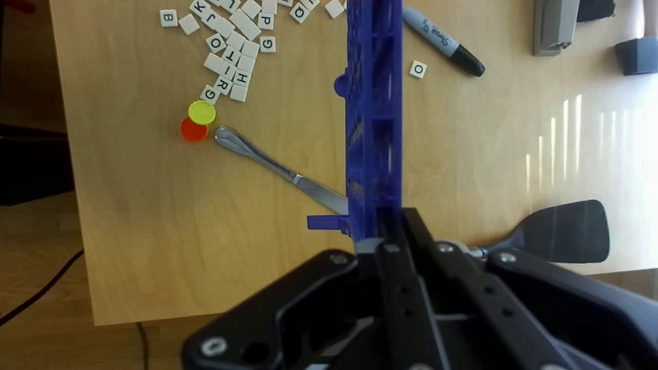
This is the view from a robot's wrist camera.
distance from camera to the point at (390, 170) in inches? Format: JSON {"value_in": 6.4}
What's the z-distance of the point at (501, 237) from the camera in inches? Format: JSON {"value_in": 22.5}
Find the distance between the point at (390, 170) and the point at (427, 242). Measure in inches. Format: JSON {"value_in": 1.6}
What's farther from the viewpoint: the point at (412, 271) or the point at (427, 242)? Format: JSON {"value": "point at (427, 242)"}
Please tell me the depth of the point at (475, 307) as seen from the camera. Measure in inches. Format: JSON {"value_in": 3.6}
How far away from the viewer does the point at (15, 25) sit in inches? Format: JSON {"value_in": 43.4}
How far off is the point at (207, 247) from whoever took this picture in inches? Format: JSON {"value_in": 20.1}
